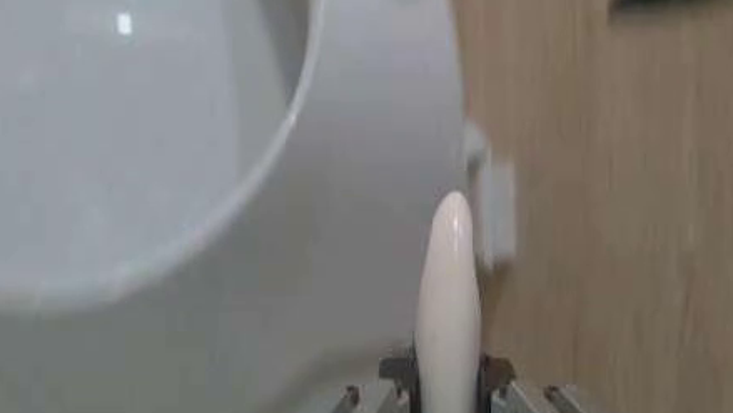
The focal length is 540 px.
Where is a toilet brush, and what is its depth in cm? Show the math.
Pixel: (448, 315)
Endpoints: (418, 314), (480, 314)
Size in the image = 480 - 418 = 62 px
Physical size ≈ 2.0 cm
Distance from the camera = focal length × physical size / size in the image = 540 × 2.0 / 62 = 17.4 cm
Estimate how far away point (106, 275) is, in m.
0.195
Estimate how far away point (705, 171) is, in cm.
47.9
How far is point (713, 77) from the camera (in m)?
0.473
